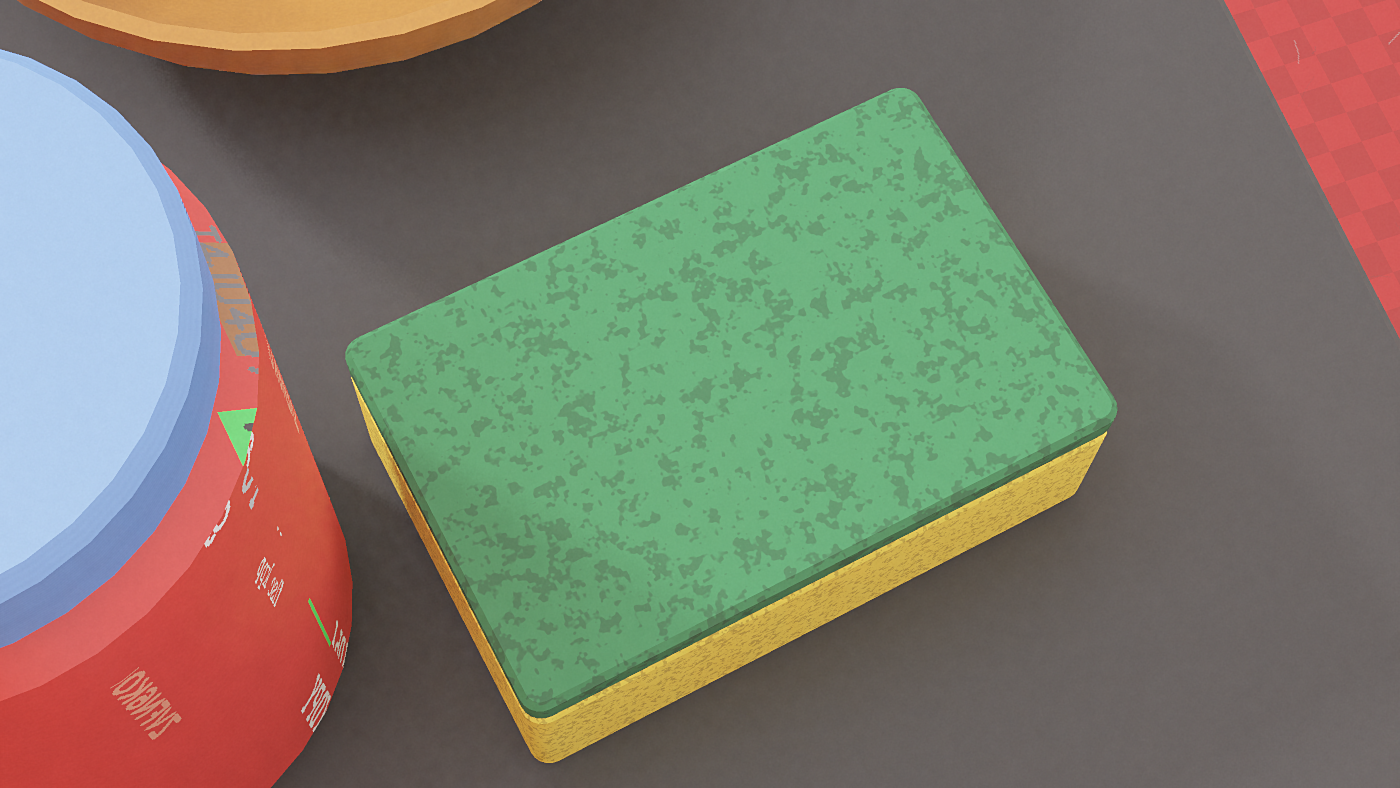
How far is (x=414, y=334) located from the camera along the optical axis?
12.60 inches

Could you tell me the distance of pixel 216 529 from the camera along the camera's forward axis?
0.247 metres

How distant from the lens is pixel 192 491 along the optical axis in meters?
0.244

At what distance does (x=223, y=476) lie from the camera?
24.7cm

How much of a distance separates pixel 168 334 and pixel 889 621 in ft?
0.468

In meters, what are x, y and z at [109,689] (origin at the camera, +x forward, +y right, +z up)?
(0.251, -0.067, -0.033)

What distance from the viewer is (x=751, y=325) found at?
32.2 cm

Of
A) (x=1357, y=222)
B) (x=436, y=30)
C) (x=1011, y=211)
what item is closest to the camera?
(x=436, y=30)

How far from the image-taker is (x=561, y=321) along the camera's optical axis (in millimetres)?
321

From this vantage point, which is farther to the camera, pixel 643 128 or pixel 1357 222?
pixel 1357 222

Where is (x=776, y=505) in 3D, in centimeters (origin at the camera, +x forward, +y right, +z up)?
(31.1, 1.1, -1.6)

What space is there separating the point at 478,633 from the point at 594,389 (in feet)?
0.127

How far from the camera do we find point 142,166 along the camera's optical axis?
9.48 inches

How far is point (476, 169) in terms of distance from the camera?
36.8 centimetres

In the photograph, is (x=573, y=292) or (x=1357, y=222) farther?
(x=1357, y=222)

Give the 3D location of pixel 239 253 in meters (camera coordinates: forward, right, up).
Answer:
(0.362, -0.075, 0.023)

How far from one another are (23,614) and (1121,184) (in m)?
0.207

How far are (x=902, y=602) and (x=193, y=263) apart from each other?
0.465ft

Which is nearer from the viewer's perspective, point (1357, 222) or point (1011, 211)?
point (1011, 211)

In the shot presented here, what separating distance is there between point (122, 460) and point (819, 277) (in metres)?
0.126

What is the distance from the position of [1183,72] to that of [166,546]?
208 millimetres

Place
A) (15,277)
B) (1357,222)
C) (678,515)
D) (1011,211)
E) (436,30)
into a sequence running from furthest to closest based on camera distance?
(1357,222) → (1011,211) → (436,30) → (678,515) → (15,277)

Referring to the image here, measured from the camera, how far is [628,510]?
0.311 m
